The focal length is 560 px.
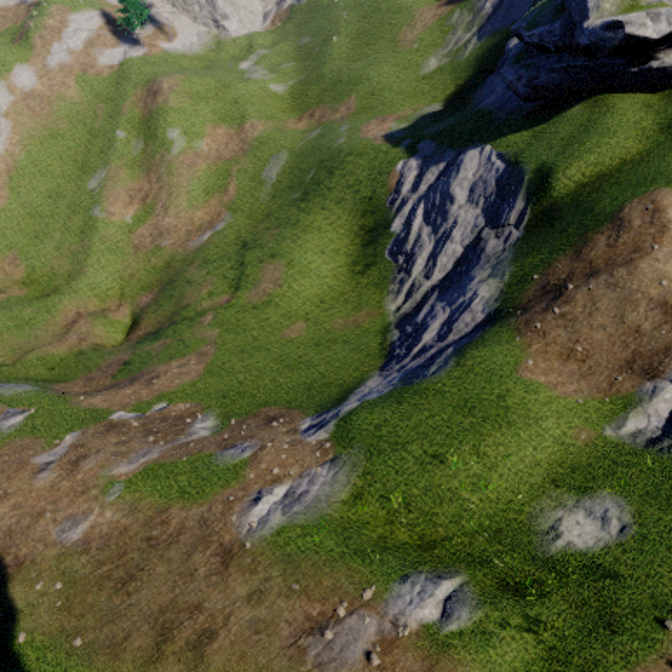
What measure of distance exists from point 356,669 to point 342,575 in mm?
2796

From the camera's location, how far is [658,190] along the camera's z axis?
25.2m

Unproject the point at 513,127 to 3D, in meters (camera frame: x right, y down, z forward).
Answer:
(10.86, -13.03, 34.75)

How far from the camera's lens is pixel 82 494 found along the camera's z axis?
75.8ft

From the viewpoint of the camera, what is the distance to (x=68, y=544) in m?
21.1

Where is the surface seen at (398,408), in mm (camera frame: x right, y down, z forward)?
(2470, 2930, 23265)

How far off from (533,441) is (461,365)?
4.88 meters

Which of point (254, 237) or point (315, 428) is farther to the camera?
point (254, 237)

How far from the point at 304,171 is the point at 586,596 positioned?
39393mm

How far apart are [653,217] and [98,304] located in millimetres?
40728

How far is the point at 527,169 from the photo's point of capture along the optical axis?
31.5 m

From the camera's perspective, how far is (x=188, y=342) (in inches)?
1437

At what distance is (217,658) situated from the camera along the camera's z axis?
1617cm

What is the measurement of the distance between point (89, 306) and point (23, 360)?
26.4ft

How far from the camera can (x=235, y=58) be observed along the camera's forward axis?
2603 inches

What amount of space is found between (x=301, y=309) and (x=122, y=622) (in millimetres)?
22767

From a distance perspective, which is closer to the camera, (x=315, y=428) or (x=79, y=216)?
(x=315, y=428)

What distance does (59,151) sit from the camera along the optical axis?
56.8 metres

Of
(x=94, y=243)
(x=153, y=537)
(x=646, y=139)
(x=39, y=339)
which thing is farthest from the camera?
(x=94, y=243)

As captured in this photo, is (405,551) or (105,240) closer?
(405,551)

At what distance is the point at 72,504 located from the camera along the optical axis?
22703mm

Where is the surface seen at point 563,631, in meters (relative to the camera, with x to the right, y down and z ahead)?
(5.71, 7.46, 15.04)

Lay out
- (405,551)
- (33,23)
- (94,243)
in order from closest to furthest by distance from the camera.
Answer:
(405,551) → (94,243) → (33,23)
